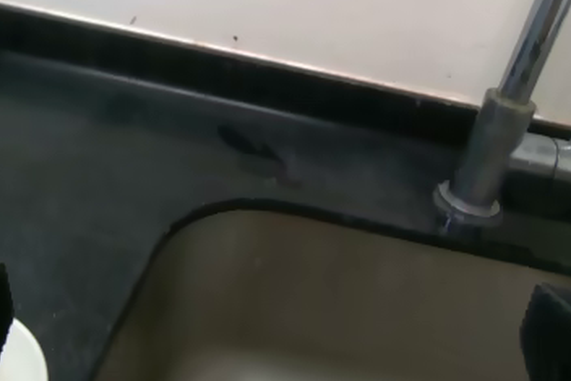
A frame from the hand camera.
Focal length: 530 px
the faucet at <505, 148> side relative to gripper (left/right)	right
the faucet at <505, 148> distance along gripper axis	25.9 cm
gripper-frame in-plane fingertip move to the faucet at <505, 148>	right by 16.6 cm, down by 12.7 cm
